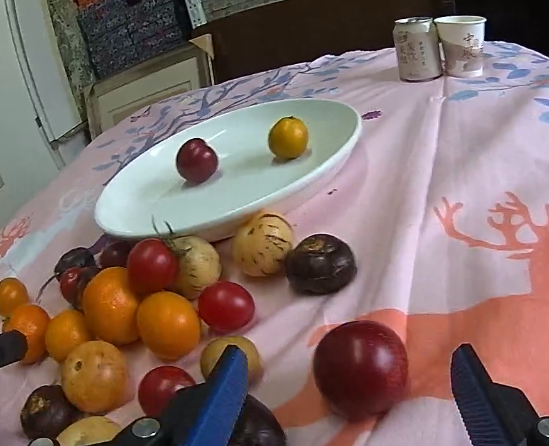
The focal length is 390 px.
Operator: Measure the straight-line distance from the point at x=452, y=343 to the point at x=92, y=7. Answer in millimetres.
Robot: Approximately 1910 millimetres.
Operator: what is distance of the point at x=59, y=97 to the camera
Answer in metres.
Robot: Somewhere near 1.46 metres.
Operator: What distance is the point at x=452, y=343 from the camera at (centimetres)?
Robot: I'd estimate 15 centimetres.
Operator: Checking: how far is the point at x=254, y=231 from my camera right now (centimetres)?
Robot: Somewhere near 23 centimetres.
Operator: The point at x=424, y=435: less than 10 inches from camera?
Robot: yep
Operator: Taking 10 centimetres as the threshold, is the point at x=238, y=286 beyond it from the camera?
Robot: yep
